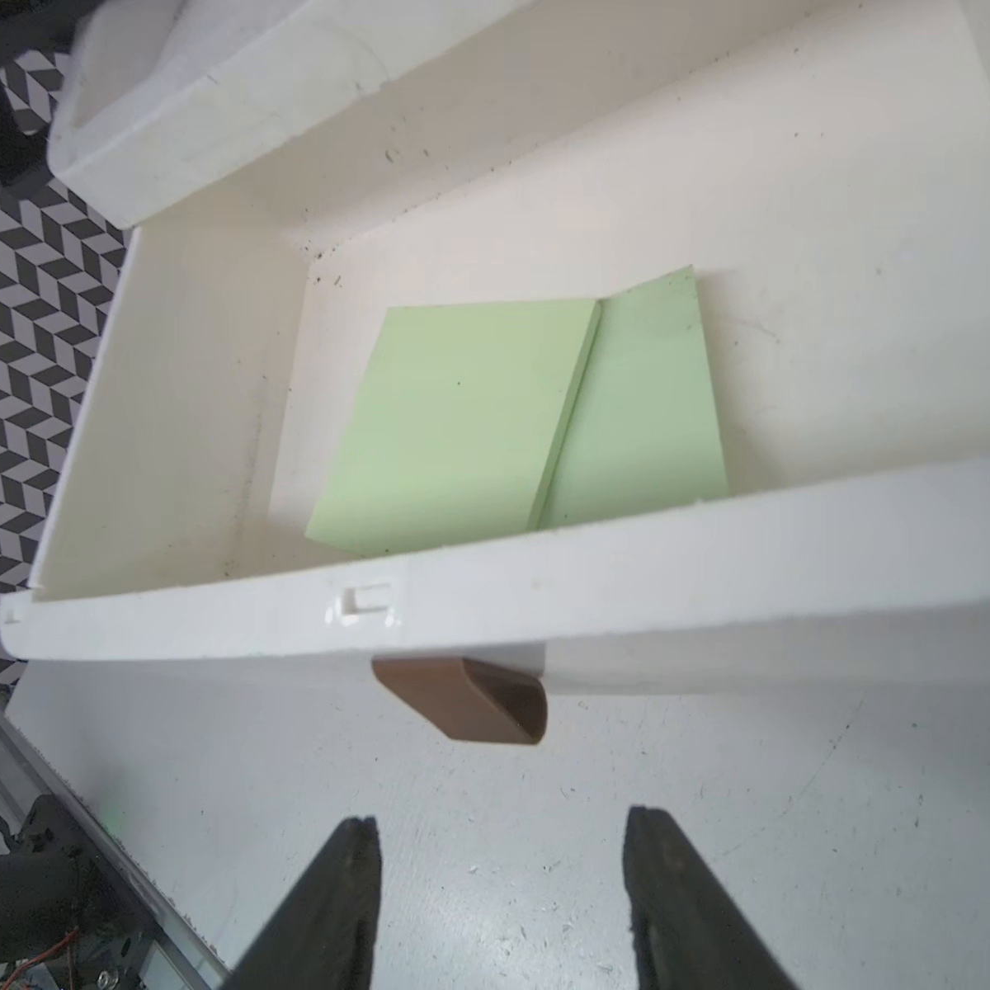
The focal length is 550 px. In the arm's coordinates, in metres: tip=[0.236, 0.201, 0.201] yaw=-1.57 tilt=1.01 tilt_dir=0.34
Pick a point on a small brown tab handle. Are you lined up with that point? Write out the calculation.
Small brown tab handle: pixel (483, 695)
Going straight down, the gripper lands at: (660, 819)
Error right in the image ~ 0.003 m
Error up in the image ~ 0.020 m
Image right, in the arm's axes = (cos(yaw), sin(yaw)) = (cos(-1.57), sin(-1.57)) = (0.001, -1.000)
Image up, in the arm's axes = (-sin(yaw), cos(yaw)) = (1.000, 0.001)
Move = error right * image right + error up * image up = 0.003 * (0.001, -1.000) + 0.020 * (1.000, 0.001) = (0.020, -0.003) m
New position = tip + move = (0.236, 0.201) + (0.020, -0.003) = (0.256, 0.198) m
Distance to move = sqrt(0.020**2 + (-0.003)**2) = 0.02022 m
Lined up (within 0.02 m)? 0.02022 >= 0.02, so no
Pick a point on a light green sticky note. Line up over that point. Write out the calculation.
Light green sticky note: pixel (444, 462)
Going straight down, the gripper lands at: (660, 819)
Error right in the image ~ -0.014 m
Error up in the image ~ 0.079 m
Image right, in the arm's axes = (cos(yaw), sin(yaw)) = (cos(-1.57), sin(-1.57)) = (0.001, -1.000)
Image up, in the arm's axes = (-sin(yaw), cos(yaw)) = (1.000, 0.001)
Move = error right * image right + error up * image up = -0.014 * (0.001, -1.000) + 0.079 * (1.000, 0.001) = (0.079, 0.014) m
New position = tip + move = (0.236, 0.201) + (0.079, 0.014) = (0.315, 0.215) m
Distance to move = sqrt(0.079**2 + 0.014**2) = 0.080 m
Lined up already (within 0.02 m)? 0.080 >= 0.02, so no
